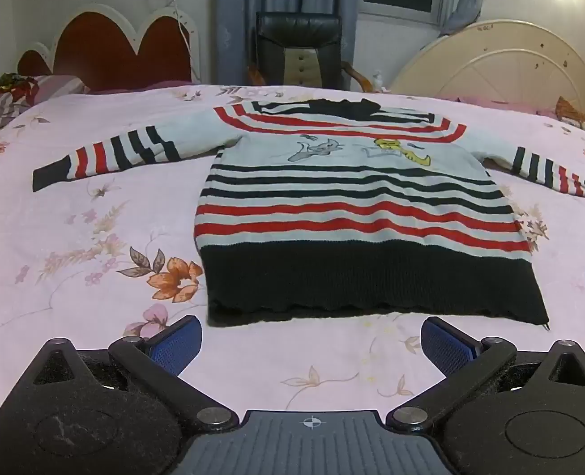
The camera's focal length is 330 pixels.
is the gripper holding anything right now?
No, the gripper isn't holding anything.
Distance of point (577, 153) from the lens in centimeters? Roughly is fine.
61 cm.
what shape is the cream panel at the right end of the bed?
Rounded, like a half circle
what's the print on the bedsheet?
It has a floral print with flowers and leaves on a pale pink background.
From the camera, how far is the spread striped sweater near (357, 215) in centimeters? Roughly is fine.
37 cm.
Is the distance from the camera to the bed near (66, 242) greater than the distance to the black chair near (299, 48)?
No.
